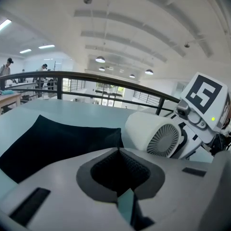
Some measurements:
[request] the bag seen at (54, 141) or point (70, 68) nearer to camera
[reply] The bag seen at (54, 141).
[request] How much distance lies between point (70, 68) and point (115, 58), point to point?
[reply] 11.3 feet.
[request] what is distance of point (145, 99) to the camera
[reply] 20.1 feet.
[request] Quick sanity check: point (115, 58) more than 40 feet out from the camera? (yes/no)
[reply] No.
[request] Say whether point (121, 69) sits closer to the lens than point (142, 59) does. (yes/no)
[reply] No.
